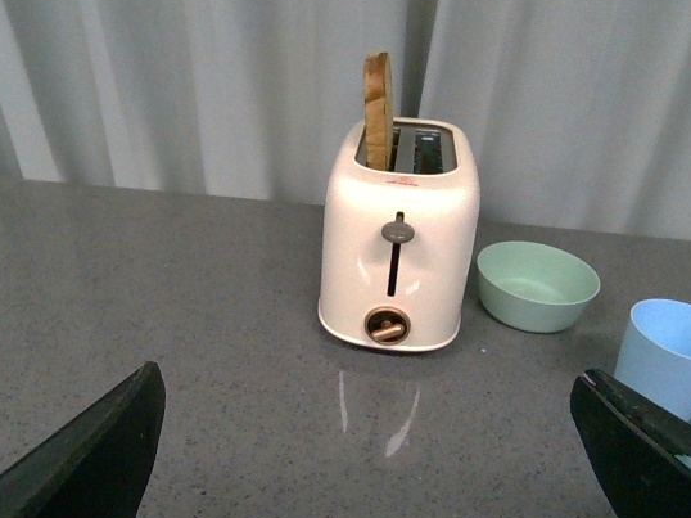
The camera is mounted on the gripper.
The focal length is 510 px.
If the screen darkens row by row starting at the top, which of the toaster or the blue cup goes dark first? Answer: the toaster
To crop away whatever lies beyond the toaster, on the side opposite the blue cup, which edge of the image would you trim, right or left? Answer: left
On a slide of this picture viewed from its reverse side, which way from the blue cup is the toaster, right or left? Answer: right
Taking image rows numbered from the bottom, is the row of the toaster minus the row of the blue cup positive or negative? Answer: positive
